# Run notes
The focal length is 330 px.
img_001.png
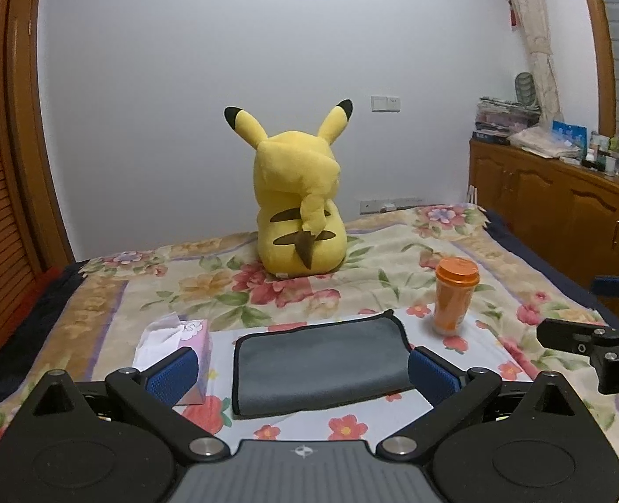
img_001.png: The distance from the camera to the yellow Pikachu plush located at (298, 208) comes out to seventy-nine centimetres.
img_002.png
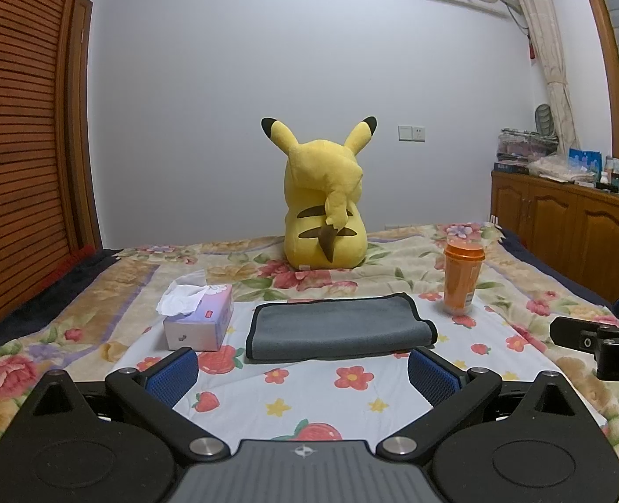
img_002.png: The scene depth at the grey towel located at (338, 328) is fifty-two centimetres.
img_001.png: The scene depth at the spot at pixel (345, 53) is one hundred fifty-two centimetres.
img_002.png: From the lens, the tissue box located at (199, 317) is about forty-eight centimetres away.
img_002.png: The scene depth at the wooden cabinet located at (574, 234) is one hundred seventeen centimetres.
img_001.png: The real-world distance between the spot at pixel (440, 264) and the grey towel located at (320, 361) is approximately twenty-six centimetres.
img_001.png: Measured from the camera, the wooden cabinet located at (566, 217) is one hundred fifteen centimetres away.
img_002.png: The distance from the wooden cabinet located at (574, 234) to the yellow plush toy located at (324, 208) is one hundred twenty-six centimetres.
